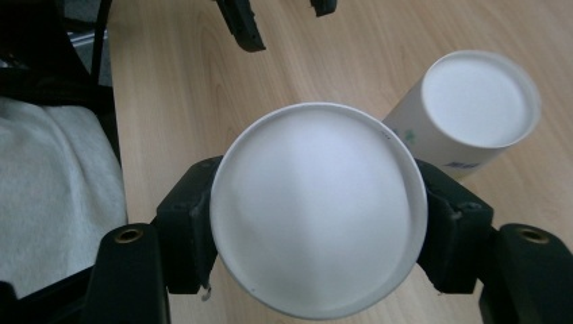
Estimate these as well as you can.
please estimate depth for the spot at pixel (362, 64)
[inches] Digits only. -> 13.7
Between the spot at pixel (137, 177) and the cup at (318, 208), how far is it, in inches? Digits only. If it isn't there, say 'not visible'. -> 11.7
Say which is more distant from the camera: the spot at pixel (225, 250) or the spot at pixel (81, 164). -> spot at pixel (81, 164)
